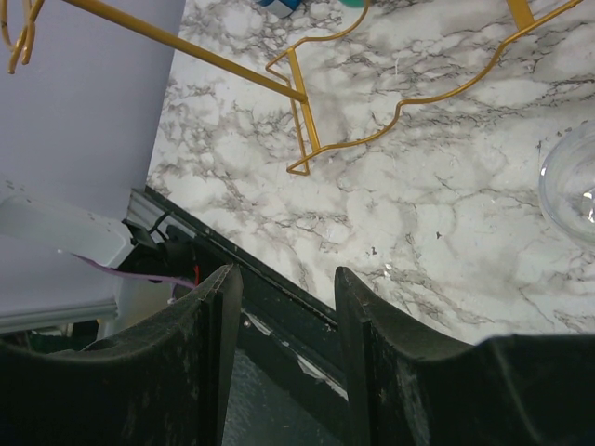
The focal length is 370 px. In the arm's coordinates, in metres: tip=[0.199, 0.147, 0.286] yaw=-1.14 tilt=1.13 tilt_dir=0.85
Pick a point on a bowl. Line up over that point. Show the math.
Bowl: at (567, 176)
Where the gripper would land: (479, 264)
Gap right in the picture ≈ 0.076 m
Gap up in the picture ≈ 0.075 m
Picture right, in the arm's axes = (cos(yaw), sin(yaw)) = (cos(-1.14), sin(-1.14)) = (0.418, -0.909)
Picture up, in the arm's axes = (-sin(yaw), cos(yaw)) = (0.909, 0.418)
Move = gap right × picture right + gap up × picture up = 0.076 × (0.418, -0.909) + 0.075 × (0.909, 0.418) = (0.100, -0.038) m
Goal = tip + move = (0.199, 0.147) + (0.100, -0.038) = (0.299, 0.109) m
Length of the move = √(0.100² + (-0.038)²) = 0.107 m
Lined up before the move (within 0.02 m)? 0.107 ≥ 0.02, so no
